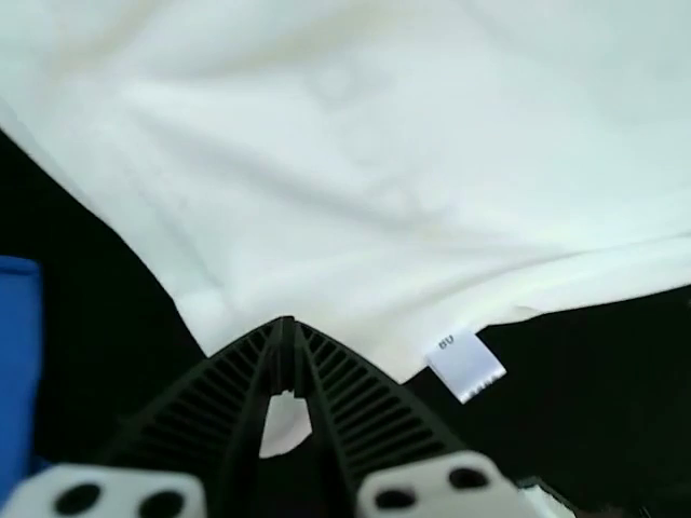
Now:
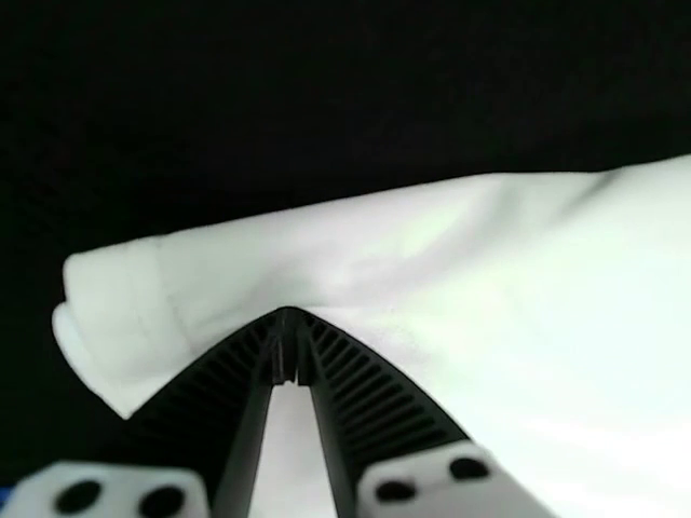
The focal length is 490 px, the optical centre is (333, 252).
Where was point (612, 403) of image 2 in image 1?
[474, 65]
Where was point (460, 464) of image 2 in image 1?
on the gripper
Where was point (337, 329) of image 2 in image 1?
moved
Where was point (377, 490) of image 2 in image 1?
on the gripper
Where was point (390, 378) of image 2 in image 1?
on the gripper
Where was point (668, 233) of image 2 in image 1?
out of view
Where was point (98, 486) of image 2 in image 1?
on the gripper
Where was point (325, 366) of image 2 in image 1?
on the gripper
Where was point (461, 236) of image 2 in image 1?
out of view
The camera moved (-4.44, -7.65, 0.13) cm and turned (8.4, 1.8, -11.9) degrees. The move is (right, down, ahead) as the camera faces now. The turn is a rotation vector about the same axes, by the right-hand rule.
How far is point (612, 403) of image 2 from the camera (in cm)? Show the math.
Match in image 1: (474, 65)
Lens distortion: small
Without the rotation = (474, 65) rotated by (-8.4, -1.8, 11.9) degrees = (479, 174)
Shift in y = 174 - 403 = -229 px
Pixels from centre = 174 - 252 = -78 px
Depth = (focal length * move down - pixels from centre * move ahead) / shift = (490 * (-7.65) - (-78) * 0.13) / (-229) = (-3748.5 - (-10.14)) / (-229) = -3738.36 / (-229) = 16.3 cm
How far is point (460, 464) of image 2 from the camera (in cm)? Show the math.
Match in image 1: it moves with the camera, so can't triangulate
Depth by eye ≈ 8.6 cm
